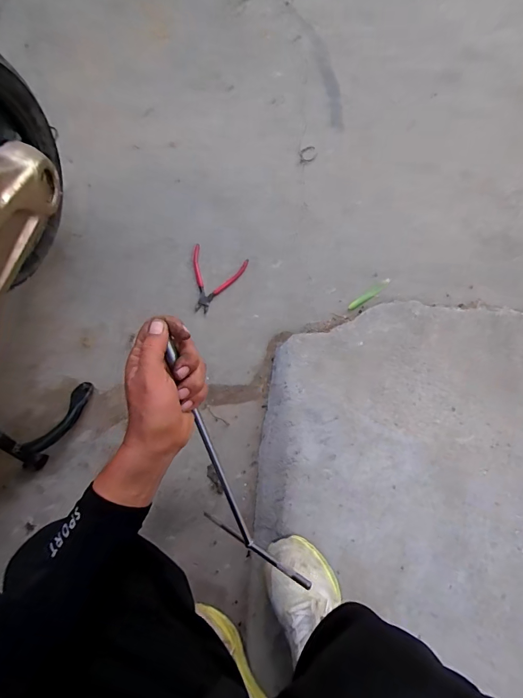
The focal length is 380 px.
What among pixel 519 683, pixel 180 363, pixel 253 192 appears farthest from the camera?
pixel 253 192

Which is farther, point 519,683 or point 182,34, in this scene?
point 182,34

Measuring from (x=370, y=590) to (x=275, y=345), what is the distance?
0.451 m

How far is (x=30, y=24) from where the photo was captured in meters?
0.962

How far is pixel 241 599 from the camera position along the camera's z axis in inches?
26.37

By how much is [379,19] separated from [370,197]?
1.452 ft

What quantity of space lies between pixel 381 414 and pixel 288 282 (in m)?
0.321

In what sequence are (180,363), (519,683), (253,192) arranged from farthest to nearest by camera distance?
(253,192) > (519,683) > (180,363)

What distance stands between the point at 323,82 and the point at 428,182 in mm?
338

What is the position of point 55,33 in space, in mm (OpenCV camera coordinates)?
(-520, -793, 960)

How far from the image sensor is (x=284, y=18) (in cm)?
90.8

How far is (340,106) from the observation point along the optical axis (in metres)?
0.879

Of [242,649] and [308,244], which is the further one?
[308,244]

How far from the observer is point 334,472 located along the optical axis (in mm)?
657

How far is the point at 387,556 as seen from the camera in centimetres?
62.2

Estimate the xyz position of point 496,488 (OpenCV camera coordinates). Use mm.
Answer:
(399, 236, 647)

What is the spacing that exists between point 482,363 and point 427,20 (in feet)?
2.599

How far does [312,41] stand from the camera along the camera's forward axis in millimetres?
900

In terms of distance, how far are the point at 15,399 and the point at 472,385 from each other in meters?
0.848

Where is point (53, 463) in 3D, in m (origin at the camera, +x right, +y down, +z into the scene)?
(-0.393, 0.215, 0.720)

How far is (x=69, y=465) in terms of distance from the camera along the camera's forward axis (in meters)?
0.742

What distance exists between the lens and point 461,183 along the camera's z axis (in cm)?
84.9

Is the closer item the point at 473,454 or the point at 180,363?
the point at 180,363
